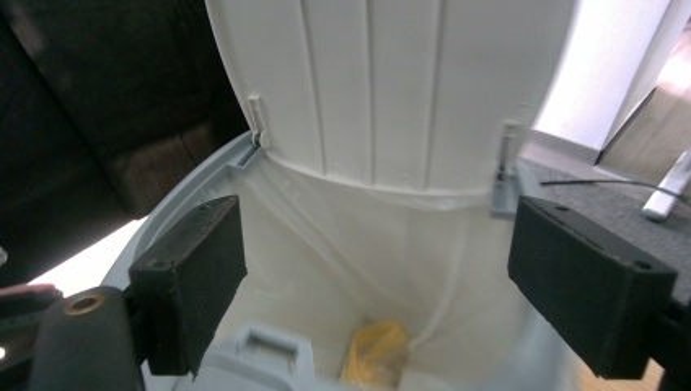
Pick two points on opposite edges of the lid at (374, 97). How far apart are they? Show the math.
Actual span ≈ 16.2 cm
Edges: (238, 97), (543, 97)
Span in pixels = 543 - 238 = 305 px
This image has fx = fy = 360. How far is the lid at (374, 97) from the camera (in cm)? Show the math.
Depth = focal length × actual span / span in pixels = 360 × 16.2 / 305 = 19.1 cm
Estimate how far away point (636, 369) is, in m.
0.068
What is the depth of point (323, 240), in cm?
26.9
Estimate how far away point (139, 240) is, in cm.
16.1
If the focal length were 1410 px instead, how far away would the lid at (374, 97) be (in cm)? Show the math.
Depth = focal length × actual span / span in pixels = 1410 × 16.2 / 305 = 74.9 cm
